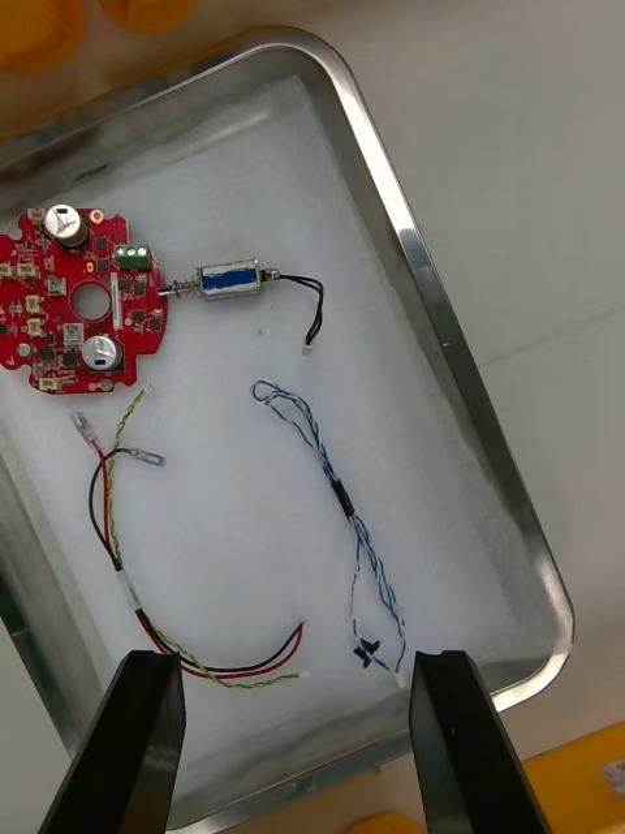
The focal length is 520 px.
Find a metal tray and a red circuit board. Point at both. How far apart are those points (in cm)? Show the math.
Metal tray: at (292, 117), depth ≈ 26.0 cm
Red circuit board: at (38, 284), depth ≈ 25.0 cm
Gap across the image ≈ 15.2 cm
Depth gap = 26.0 − 25.0 = 1.0 cm
Total distance = √(gap across the image² + depth gap²) = √(15.2² + 1.0²) = 15.2 cm
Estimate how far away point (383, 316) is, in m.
0.268
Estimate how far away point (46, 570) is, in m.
0.269
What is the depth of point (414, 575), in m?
0.276
